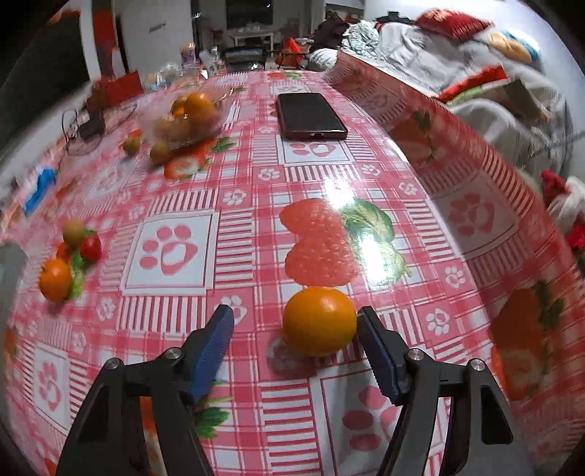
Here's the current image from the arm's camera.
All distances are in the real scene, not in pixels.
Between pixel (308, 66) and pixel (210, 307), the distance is 262 centimetres.
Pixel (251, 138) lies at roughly 23 centimetres from the camera.
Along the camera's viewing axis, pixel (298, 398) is 10 centimetres out.
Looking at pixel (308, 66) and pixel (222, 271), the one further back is pixel (308, 66).
